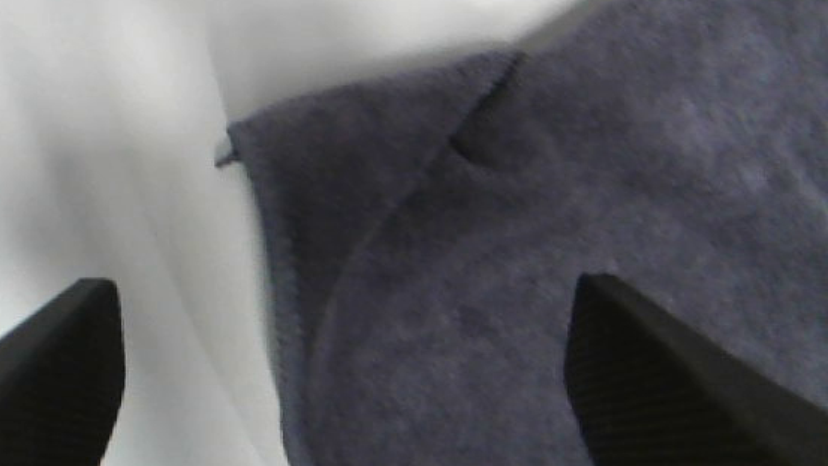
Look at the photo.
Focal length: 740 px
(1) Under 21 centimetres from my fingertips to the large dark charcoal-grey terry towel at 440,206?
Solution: Yes
